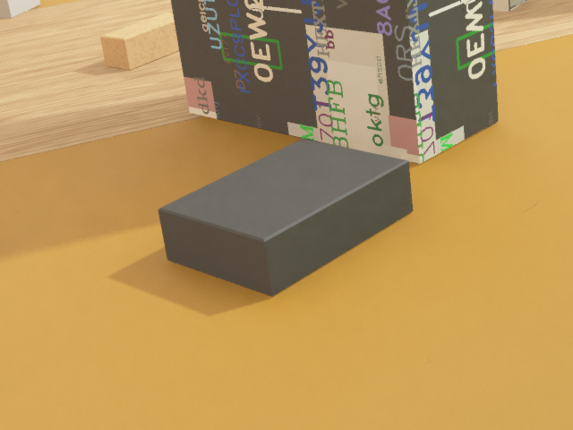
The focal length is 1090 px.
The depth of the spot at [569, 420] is 0.313 meters.
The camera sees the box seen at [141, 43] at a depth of 0.714 meters.
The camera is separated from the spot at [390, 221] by 0.446 meters.
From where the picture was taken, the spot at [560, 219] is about 0.433 meters away.
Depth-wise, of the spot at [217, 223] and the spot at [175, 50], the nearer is the spot at [217, 223].
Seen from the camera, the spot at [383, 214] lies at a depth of 0.441 meters.
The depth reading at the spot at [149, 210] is 0.494 meters.
